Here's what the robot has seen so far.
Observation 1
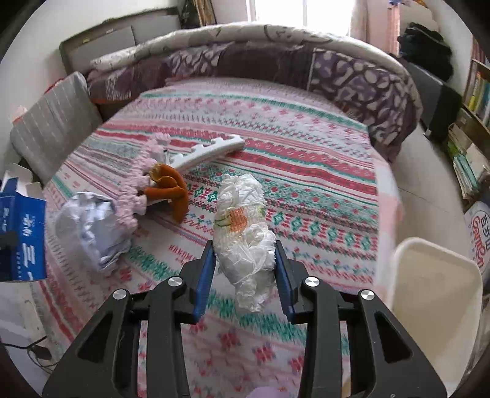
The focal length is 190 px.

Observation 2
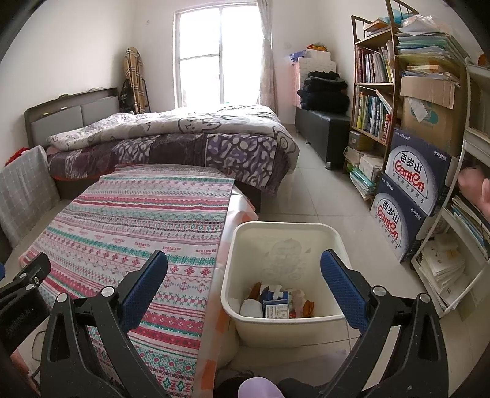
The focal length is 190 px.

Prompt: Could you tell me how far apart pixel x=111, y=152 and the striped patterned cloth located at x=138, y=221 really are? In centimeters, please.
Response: ~63 cm.

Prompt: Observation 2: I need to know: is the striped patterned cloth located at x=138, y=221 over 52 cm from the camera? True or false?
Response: False.

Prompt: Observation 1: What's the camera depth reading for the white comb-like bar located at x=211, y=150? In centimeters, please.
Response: ~21 cm.

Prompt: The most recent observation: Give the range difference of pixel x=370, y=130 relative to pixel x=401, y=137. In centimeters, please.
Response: ~35 cm.

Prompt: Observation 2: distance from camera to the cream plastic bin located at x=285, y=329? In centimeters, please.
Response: ~25 cm.

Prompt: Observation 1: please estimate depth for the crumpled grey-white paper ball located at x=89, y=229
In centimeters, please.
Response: ~13 cm.

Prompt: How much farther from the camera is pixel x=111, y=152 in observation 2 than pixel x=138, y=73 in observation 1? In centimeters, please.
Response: 19 cm.

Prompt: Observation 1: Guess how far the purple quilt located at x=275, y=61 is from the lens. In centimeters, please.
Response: ~39 cm.

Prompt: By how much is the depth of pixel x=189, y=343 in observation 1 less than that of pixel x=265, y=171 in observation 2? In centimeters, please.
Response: 59 cm.

